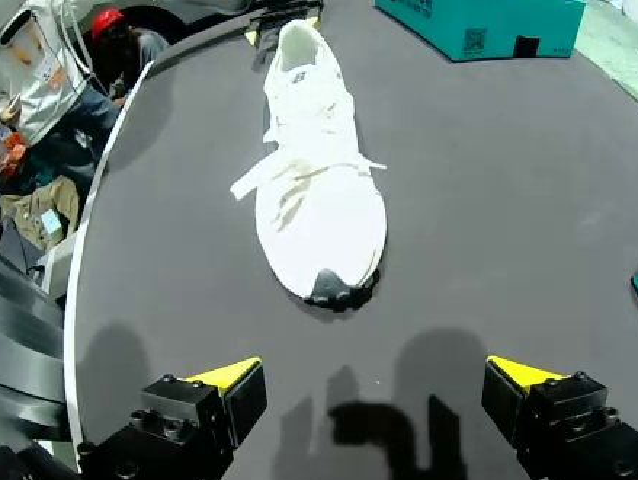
Need to know the nearer one: the spot at column 491, row 111 or the spot at column 608, row 344. The spot at column 608, row 344
Is the spot at column 182, row 310 farther from the camera than the spot at column 194, row 424, or is it the other way around? The spot at column 182, row 310
How far from the camera would you say the spot at column 611, row 328 is? Roughly is fine. 17 centimeters
Depth reading at the spot at column 454, row 34? Roughly is fine. 36 centimeters
please estimate depth for the spot at column 404, row 221
Roughly is fine. 27 centimeters
Quick check: how far is the spot at column 182, row 310 from the spot at column 608, row 344? Roughly is fine. 39 centimeters
Determine the distance from the spot at column 611, row 328 to the spot at column 454, row 34. Roughly is fine. 44 centimeters
